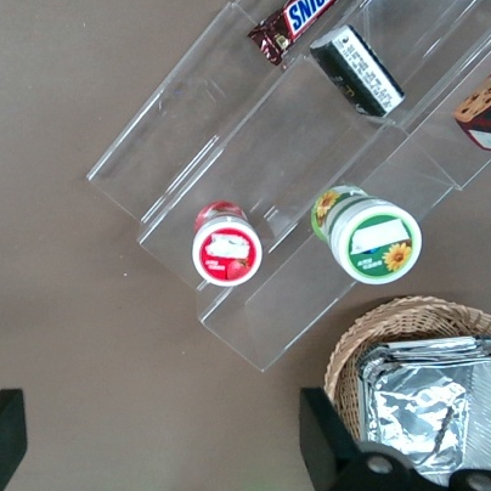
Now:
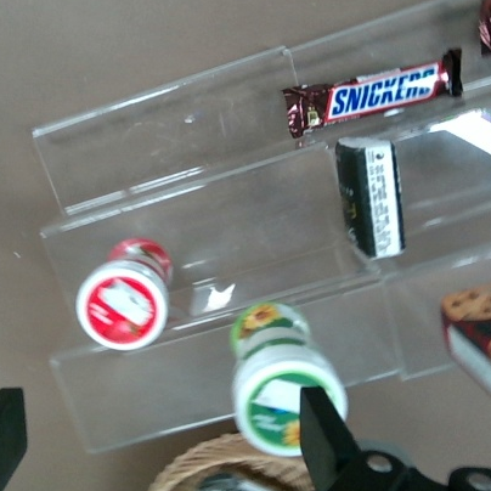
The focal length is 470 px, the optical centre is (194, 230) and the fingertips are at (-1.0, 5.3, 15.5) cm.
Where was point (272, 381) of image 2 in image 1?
[355, 233]
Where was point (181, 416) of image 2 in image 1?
[312, 309]
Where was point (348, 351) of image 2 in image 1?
[405, 193]
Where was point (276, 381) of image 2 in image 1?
[358, 231]
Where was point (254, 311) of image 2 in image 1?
[320, 202]
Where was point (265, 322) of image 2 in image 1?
[331, 204]
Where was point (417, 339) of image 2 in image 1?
[453, 155]
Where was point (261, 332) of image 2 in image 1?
[331, 211]
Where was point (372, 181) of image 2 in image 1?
[351, 61]
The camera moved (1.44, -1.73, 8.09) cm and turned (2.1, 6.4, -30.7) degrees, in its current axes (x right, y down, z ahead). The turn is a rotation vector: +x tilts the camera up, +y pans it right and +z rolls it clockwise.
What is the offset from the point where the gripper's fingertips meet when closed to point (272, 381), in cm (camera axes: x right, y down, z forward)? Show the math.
Match in image 1: (355, 233)
Lens distortion: small
Corrected for the turn = (355, 233) rotated by (-2.1, -6.4, 30.7) degrees = (273, 315)
Shift in y = 315 - 381 = -66 px
Pixels from centre = 315 - 230 = 85 px
Depth = (focal length · move down - pixels from centre · move ahead) / shift = (470 · (-1.73) - 85 · 8.09) / (-66) = (-813.1 - 687.65) / (-66) = -1500.75 / (-66) = 22.7 cm
Right of the camera = (x - centre x) · depth / focal length = (272 - 194) · 22.7 / 470 = 3.8 cm
Down from the camera = (y - centre y) · depth / focal length = (381 - 230) · 22.7 / 470 = 7.3 cm
From the fingertips = (right, down, depth) - fingertips = (3.8, 7.3, 22.7) - (-1.0, 5.3, 15.5) = (4.8, 2.0, 7.2) cm
Would closing now pinch that exact spot? no
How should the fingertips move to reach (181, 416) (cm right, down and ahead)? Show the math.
Match in image 1: (312, 309)
Lens distortion: small
Corrected for the turn = (312, 309) rotated by (-2.1, -6.4, 30.7) degrees = (200, 360)
Shift in y = 360 - 416 = -56 px
Pixels from centre = 360 - 230 = 130 px
Depth = (focal length · move down - pixels from centre · move ahead) / shift = (470 · (-1.73) - 130 · 8.09) / (-56) = (-813.1 - 1051.7) / (-56) = -1864.8 / (-56) = 33.3 cm
Right of the camera = (x - centre x) · depth / focal length = (181 - 194) · 33.3 / 470 = -0.9 cm
Down from the camera = (y - centre y) · depth / focal length = (416 - 230) · 33.3 / 470 = 13.2 cm
From the fingertips = (right, down, depth) - fingertips = (-0.9, 13.2, 33.3) - (-1.0, 5.3, 15.5) = (0.1, 7.9, 17.8) cm
Would closing now pinch that exact spot? no
